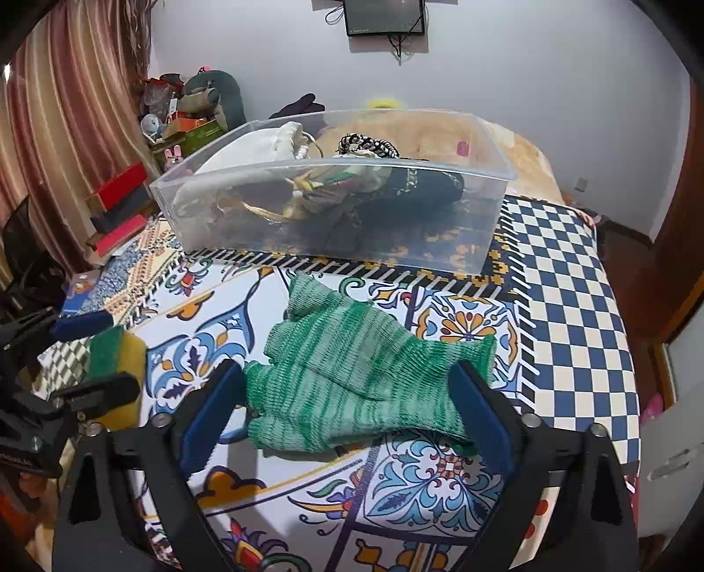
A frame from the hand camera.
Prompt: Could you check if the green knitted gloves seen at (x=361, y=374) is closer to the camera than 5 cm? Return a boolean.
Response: false

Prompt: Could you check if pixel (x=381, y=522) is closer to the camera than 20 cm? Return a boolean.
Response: true

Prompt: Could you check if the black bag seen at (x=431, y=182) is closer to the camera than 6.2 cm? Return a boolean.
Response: false

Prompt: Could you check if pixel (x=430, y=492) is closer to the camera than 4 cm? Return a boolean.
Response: false

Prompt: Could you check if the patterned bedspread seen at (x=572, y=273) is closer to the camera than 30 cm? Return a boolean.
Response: true

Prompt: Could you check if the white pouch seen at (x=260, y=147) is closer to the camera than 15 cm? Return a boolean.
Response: false

